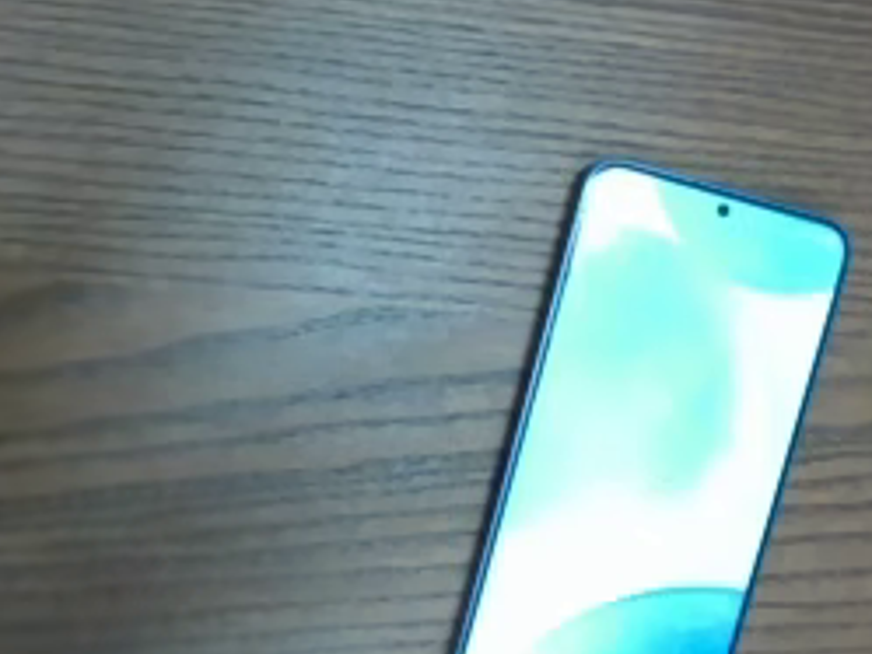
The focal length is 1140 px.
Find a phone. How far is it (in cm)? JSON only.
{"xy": [695, 285], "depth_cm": 29.8}
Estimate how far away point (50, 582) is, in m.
0.300
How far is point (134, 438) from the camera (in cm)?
29.7
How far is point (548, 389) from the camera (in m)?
0.299
